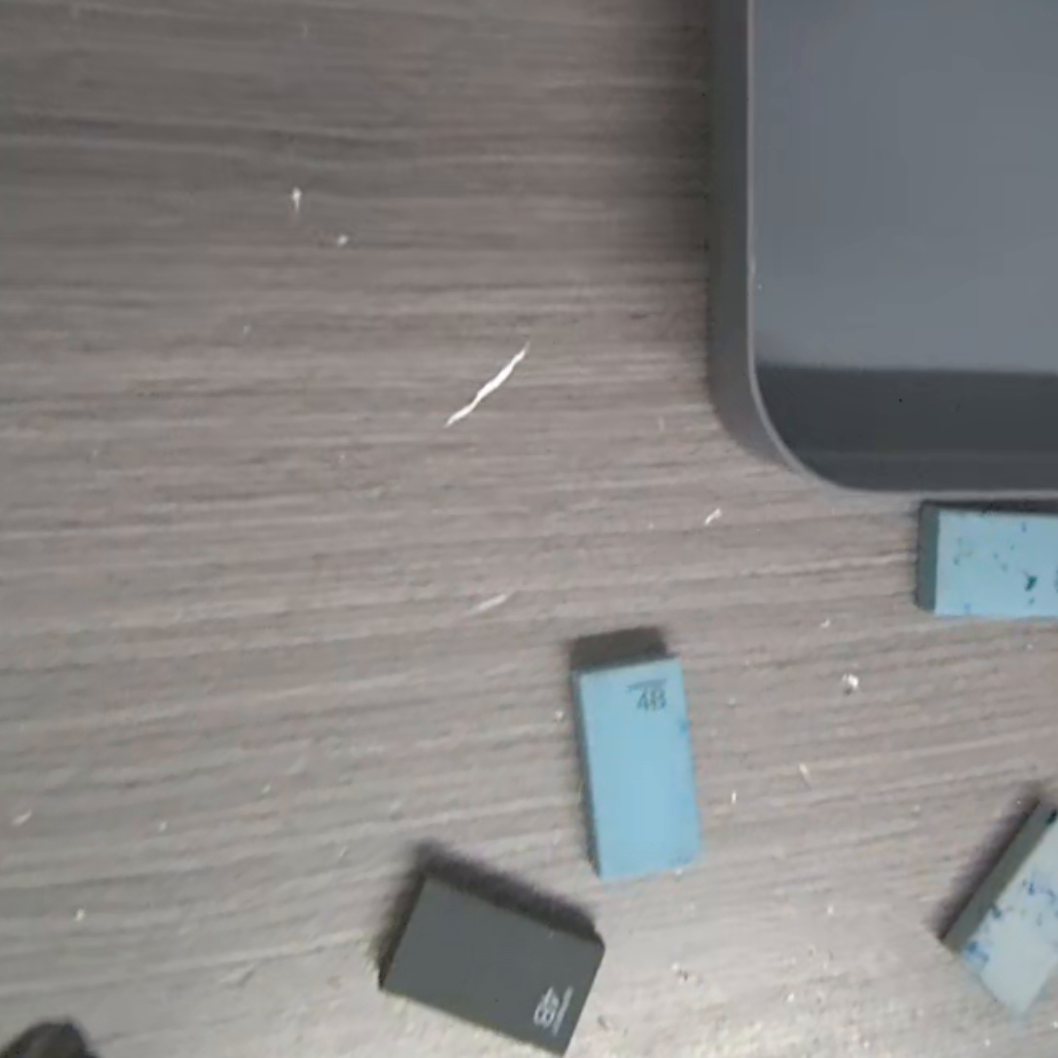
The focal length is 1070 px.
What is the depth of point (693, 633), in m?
0.258
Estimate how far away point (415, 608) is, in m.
0.241
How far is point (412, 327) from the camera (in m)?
0.242
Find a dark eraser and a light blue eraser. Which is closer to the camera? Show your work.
Dark eraser: pixel (497, 965), depth ≈ 23.4 cm
Light blue eraser: pixel (1042, 892), depth ≈ 27.1 cm
Depths: 23.4 < 27.1
Closer: dark eraser
